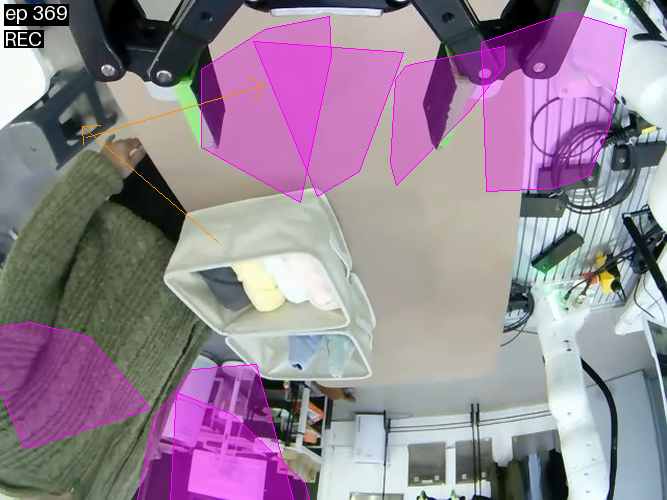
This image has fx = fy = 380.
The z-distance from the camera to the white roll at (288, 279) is 26 inches.
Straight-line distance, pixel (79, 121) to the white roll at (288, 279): 64 inches.
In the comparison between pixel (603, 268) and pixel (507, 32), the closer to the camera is pixel (507, 32).
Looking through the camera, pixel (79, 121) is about 60 inches away.
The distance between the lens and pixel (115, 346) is 21 inches.
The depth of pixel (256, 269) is 26 inches.
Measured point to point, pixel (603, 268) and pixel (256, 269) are 35 inches apart.
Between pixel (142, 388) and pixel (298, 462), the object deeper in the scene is pixel (298, 462).
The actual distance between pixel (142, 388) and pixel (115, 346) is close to 4 inches.
